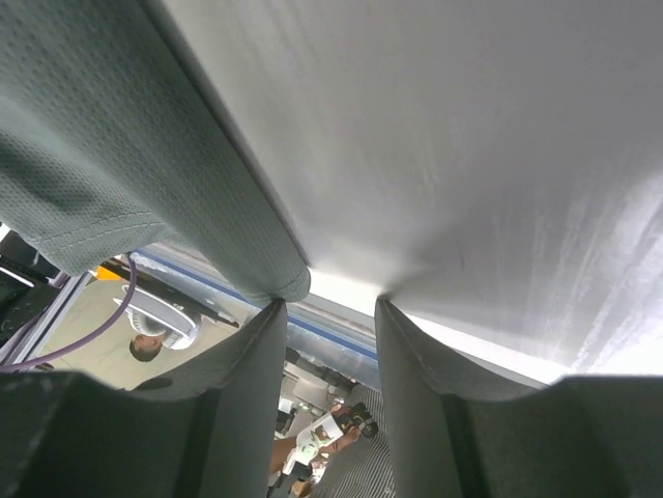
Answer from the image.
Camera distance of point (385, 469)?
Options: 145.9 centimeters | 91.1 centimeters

91.1 centimeters

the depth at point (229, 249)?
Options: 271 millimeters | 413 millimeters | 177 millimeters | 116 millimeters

116 millimeters

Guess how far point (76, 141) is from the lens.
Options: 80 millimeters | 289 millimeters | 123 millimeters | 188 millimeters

80 millimeters

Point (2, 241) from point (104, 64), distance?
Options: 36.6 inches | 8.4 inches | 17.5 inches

17.5 inches

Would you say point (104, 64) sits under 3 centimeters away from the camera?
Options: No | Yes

No

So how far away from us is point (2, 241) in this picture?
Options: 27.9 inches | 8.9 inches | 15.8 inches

15.8 inches

